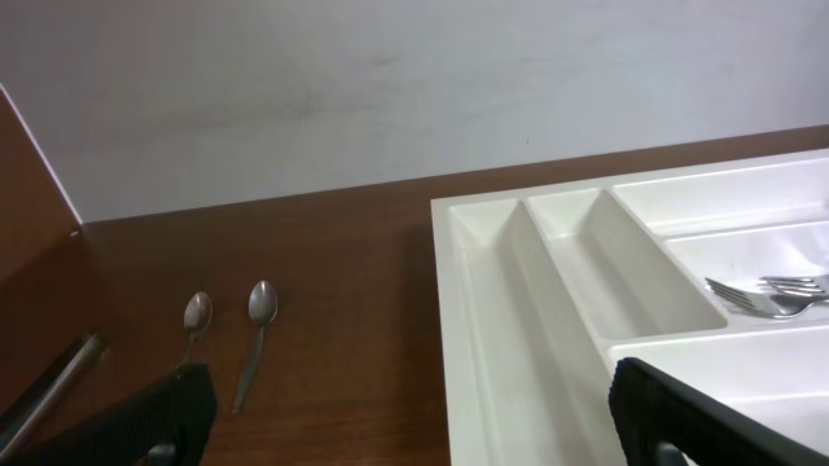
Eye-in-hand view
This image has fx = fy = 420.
How long is a straight line from the fingertips to the container at (518, 298)? [cm] Digits only.

29.4

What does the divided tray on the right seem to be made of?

It seems to be made of white plastic.

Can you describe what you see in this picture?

Two spoons lie on a dark brown surface to the left of a white divided tray holding forks, with a pale wall behind, a long shiny object at the left edge, and my black gripper fingers at the bottom.

The gripper tips — how far from the forks at (771, 295)? [cm] Digits only.

36.3

